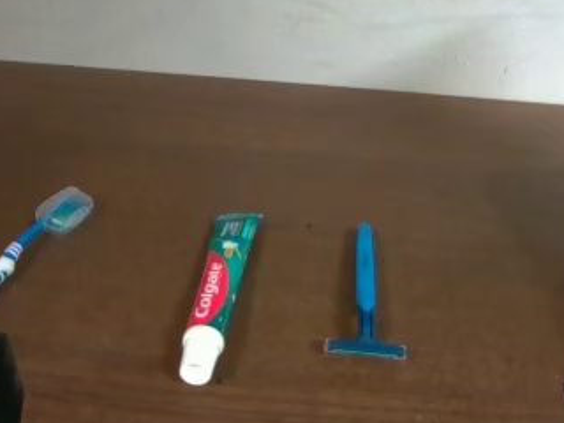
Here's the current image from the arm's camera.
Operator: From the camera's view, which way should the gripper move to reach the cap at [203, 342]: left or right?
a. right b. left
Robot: b
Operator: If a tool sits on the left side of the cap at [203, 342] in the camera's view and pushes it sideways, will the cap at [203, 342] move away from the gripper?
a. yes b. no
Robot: b
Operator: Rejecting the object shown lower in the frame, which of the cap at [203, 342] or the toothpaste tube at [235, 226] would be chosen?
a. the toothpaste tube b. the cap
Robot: a
